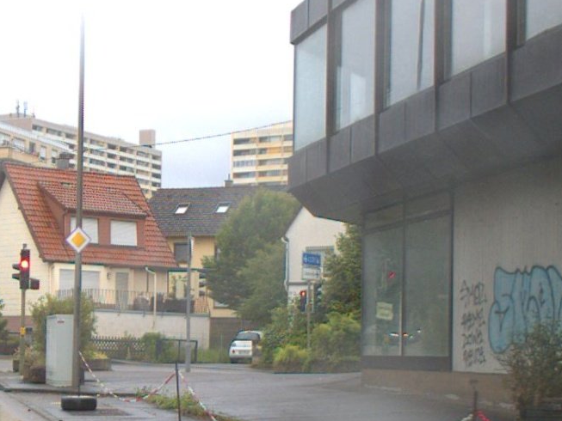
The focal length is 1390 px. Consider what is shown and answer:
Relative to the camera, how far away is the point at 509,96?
1875cm

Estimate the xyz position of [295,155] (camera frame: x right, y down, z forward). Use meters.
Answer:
(0.27, -1.03, 28.05)

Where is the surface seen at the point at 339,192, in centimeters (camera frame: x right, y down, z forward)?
(107, -33, 2665)

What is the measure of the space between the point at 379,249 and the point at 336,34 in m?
4.24

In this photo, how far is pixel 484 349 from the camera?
73.9 ft

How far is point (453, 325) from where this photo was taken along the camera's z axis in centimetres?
2349

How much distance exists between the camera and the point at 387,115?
907 inches

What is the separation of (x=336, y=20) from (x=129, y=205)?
1788 inches

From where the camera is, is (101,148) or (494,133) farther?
(101,148)

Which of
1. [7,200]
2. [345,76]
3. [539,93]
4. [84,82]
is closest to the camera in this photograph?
[539,93]

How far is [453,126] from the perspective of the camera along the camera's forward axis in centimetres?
2068

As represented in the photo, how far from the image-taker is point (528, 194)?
21.3m

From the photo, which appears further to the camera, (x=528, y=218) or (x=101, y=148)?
(x=101, y=148)

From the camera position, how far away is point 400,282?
85.7ft

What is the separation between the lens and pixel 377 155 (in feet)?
77.3

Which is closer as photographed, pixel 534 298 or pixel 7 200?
pixel 534 298

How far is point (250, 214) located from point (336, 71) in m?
50.3

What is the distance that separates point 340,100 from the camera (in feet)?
85.4

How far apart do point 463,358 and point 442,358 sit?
2.81ft

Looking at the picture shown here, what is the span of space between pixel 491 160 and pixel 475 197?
8.24ft

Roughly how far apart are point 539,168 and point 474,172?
79.5 inches

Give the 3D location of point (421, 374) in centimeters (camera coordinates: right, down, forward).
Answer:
(245, 277, 2501)

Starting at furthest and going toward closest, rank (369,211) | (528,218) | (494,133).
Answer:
(369,211) > (528,218) > (494,133)
